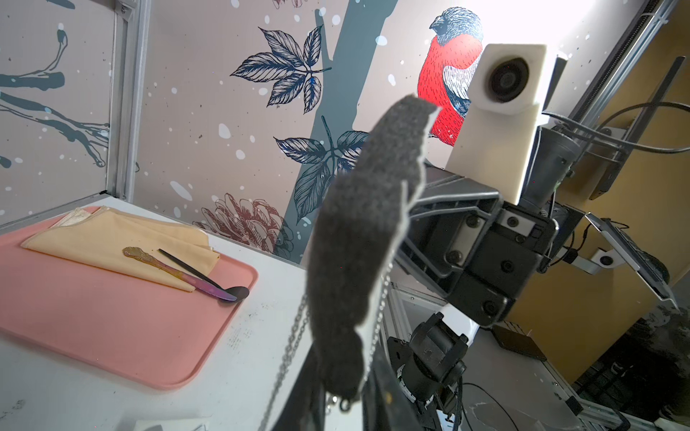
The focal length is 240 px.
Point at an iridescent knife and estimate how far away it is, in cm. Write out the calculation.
Pixel: (133, 252)
Opposite edges: (124, 248), (237, 300)
Size in pixels = sqrt((237 - 124)^2 + (300 - 248)^2) = 124 px
Actual size ≈ 23.6 cm
Distance = focal length * actual size / size in pixels = 240 * 23.6 / 124 = 45.7 cm
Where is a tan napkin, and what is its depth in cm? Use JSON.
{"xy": [92, 241], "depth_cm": 44.3}
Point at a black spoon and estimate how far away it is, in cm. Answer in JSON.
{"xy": [240, 292], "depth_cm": 48.1}
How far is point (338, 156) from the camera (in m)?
0.621
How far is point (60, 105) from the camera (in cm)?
46.3
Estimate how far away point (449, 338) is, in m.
0.391
